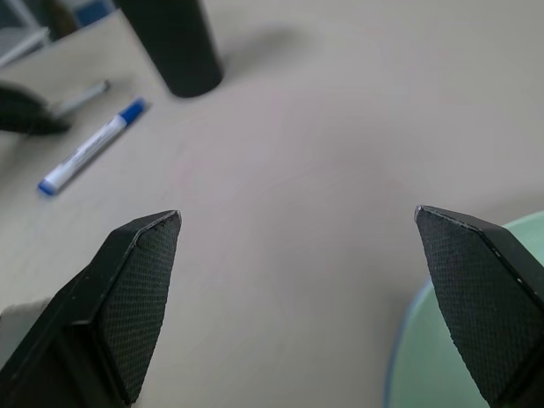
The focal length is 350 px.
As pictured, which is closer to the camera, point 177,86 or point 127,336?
point 127,336

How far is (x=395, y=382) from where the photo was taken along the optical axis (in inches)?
4.83

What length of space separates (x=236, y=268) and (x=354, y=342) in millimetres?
76

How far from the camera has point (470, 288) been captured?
0.250ft

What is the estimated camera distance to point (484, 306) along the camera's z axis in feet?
0.233

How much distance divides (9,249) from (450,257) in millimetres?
308

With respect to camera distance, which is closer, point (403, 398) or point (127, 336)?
point (127, 336)

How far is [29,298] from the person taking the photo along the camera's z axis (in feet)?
0.749

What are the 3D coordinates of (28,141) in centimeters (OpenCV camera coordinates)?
(-26.5, -6.9, 37.1)

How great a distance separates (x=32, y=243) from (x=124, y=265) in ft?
0.830

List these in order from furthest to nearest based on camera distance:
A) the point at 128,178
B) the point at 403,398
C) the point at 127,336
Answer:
the point at 128,178 > the point at 403,398 > the point at 127,336

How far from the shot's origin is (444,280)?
0.289 feet

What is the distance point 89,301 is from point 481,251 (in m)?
0.077

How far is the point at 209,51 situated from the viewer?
32.6 centimetres

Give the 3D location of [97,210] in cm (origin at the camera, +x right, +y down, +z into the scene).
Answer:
(-13.6, 0.5, 26.8)

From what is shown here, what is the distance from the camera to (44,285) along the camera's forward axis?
232 mm

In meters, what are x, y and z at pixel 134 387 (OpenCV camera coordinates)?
(-0.027, 0.036, 0.067)

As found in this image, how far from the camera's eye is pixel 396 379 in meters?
0.123

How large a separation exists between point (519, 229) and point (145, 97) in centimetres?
34.9

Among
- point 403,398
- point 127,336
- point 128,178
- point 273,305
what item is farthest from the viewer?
point 128,178

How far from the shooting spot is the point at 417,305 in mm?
135

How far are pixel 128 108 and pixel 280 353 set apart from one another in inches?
11.10

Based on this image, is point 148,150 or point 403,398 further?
point 148,150
